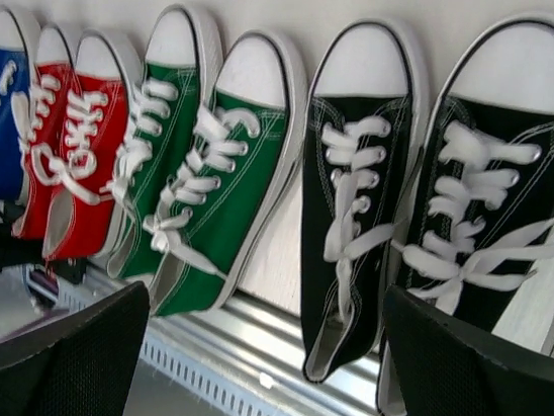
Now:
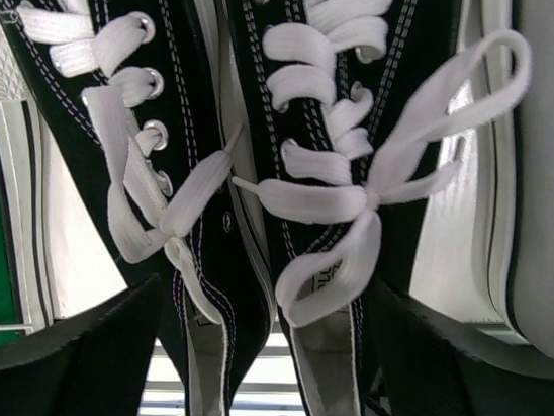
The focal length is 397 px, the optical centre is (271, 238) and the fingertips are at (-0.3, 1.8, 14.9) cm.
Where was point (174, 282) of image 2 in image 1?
[332, 285]
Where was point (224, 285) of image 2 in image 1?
[362, 296]
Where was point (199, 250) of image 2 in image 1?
[357, 270]
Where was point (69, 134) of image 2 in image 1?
[313, 187]
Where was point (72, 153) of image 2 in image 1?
[309, 196]
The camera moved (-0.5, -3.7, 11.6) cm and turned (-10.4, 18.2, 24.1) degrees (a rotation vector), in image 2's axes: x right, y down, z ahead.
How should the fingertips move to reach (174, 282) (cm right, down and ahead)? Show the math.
In image 1: (332, 285)
Lens distortion: small
Without the rotation = (332, 285) rotated by (10.4, -18.2, -24.1) degrees = (207, 212)
Shift in y = 212 - 282 = -70 px
Pixels from centre = 212 - 238 = -26 px
Depth = (focal length × move down - pixels from centre × move ahead) / shift = (397 × (-3.7) - (-26) × 11.6) / (-70) = (-1468.9 - (-301.6)) / (-70) = -1167.3 / (-70) = 16.7 cm
Right of the camera = (x - centre x) × depth / focal length = (174 - 271) × 16.7 / 397 = -4.1 cm
Down from the camera = (y - centre y) × depth / focal length = (282 - 238) × 16.7 / 397 = 1.9 cm
Offset = (right, down, depth) - fingertips = (-4.1, 1.9, 16.7) - (-0.3, 1.8, 14.9) = (-3.8, 0.1, 1.8) cm
Is that point where the fingertips would close? maybe
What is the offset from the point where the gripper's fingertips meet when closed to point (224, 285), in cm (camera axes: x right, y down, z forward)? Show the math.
In image 1: (362, 296)
Lens distortion: small
Without the rotation = (362, 296) rotated by (10.4, -18.2, -24.1) degrees = (238, 210)
Shift in y = 210 - 285 = -75 px
Pixels from centre = 210 - 238 = -28 px
Depth = (focal length × move down - pixels from centre × move ahead) / shift = (397 × (-3.7) - (-28) × 11.6) / (-75) = (-1468.9 - (-324.8)) / (-75) = -1144.1 / (-75) = 15.3 cm
Right of the camera = (x - centre x) × depth / focal length = (224 - 271) × 15.3 / 397 = -1.8 cm
Down from the camera = (y - centre y) × depth / focal length = (285 - 238) × 15.3 / 397 = 1.8 cm
Offset = (right, down, depth) - fingertips = (-1.8, 1.8, 15.3) - (-0.3, 1.8, 14.9) = (-1.5, 0.0, 0.4) cm
Is that point where the fingertips would close? yes
